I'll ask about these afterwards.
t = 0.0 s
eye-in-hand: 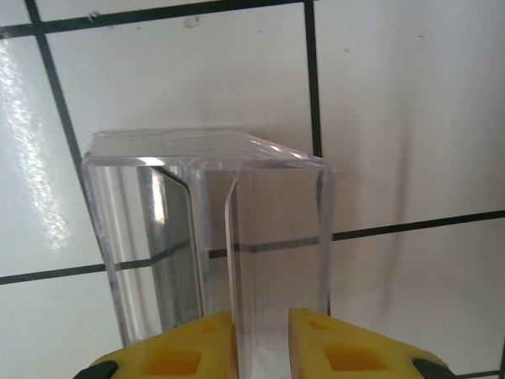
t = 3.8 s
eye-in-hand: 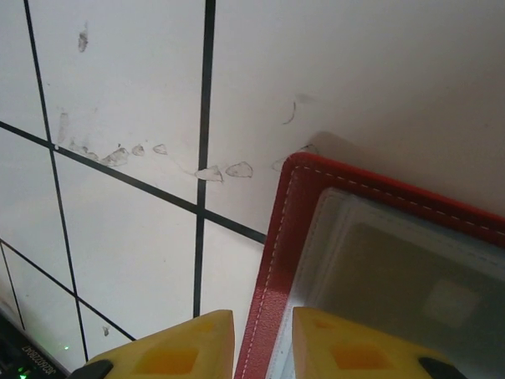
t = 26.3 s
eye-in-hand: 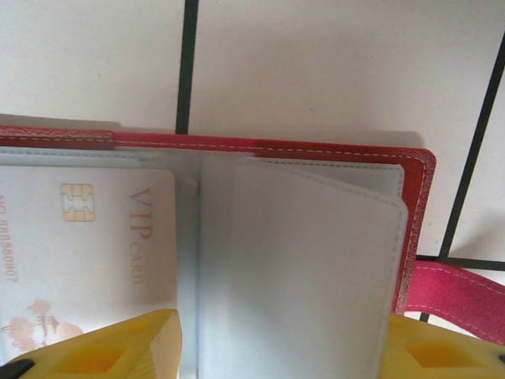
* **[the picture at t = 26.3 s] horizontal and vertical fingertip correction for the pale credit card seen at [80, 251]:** left: 6 centimetres and up: 2 centimetres
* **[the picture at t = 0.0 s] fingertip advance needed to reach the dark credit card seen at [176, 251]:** 6 centimetres
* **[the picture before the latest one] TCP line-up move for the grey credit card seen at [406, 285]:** right: 3 centimetres and up: 2 centimetres
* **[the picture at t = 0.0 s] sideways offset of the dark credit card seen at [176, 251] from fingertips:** left: 4 centimetres
